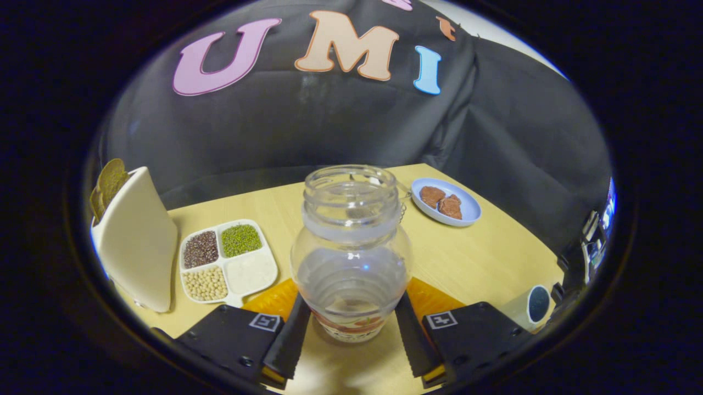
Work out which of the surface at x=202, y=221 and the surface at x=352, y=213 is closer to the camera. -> the surface at x=352, y=213
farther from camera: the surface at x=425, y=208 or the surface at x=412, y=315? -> the surface at x=425, y=208
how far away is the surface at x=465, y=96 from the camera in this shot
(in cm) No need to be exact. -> around 69 centimeters
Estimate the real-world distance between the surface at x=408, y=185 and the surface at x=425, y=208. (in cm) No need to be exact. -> around 13 centimeters
